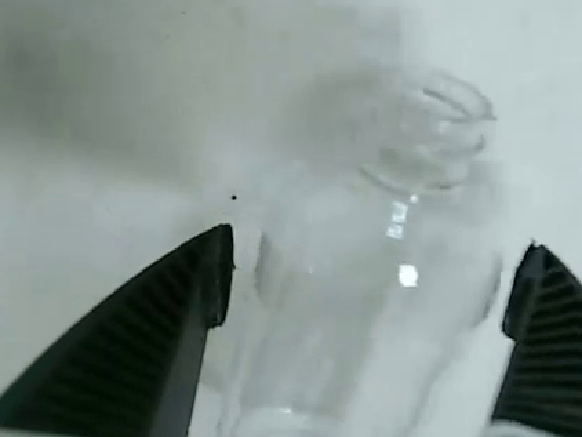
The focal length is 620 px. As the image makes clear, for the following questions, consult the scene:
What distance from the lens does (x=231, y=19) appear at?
107 millimetres

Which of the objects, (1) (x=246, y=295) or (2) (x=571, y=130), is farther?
(1) (x=246, y=295)

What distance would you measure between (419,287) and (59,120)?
82 mm

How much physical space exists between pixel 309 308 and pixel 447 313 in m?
0.03

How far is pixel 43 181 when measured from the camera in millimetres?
130

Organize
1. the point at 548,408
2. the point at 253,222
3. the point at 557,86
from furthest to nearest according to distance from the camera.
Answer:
the point at 253,222 → the point at 557,86 → the point at 548,408

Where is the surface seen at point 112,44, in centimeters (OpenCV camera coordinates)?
(-3.3, -3.2, 11.2)

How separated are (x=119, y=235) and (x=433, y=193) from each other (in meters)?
0.07

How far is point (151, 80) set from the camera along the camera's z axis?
0.12 m

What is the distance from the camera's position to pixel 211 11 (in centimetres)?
10.6

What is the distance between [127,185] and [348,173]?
0.150 ft

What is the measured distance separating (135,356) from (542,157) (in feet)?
0.26

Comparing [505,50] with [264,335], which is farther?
[264,335]

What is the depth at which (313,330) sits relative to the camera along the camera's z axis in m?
0.14

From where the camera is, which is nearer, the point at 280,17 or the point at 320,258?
the point at 280,17

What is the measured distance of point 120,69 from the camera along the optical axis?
0.375ft

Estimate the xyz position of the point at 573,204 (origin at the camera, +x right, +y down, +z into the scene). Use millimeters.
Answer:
(54, -3, 121)

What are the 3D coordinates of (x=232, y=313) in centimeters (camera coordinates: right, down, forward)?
(-1.4, 2.2, 14.4)

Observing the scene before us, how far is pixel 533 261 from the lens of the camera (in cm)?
11.9

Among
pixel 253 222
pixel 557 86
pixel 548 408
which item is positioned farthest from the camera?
pixel 253 222

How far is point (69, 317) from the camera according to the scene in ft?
0.50

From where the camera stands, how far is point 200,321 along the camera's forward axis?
0.12 metres
